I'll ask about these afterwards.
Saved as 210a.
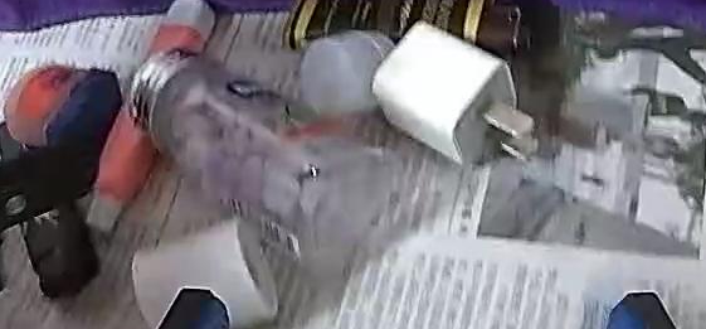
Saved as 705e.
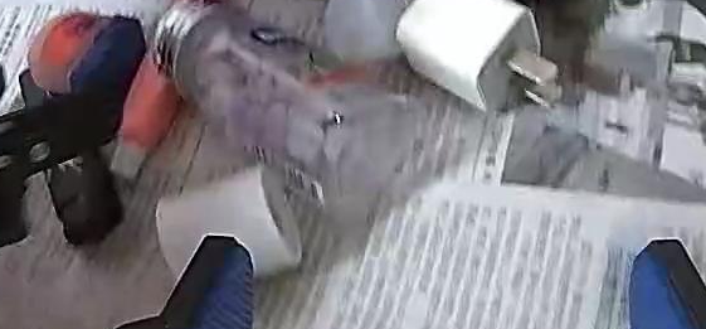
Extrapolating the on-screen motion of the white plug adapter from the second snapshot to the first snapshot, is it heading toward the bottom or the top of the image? The bottom.
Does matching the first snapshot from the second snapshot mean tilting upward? Yes.
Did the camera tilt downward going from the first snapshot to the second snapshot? Yes.
